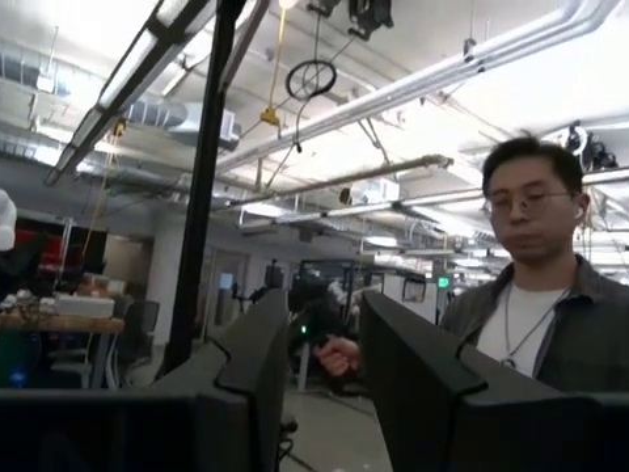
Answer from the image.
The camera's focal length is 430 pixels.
For this image, determine the depth of the person near (553, 302). (Unit: meters) 0.86 m
For this image, determine the depth of the spot at pixel (583, 116). (Unit: meters) 3.75 m
For this image, determine the depth of the spot at pixel (371, 452). (Unit: meters) 3.83 m
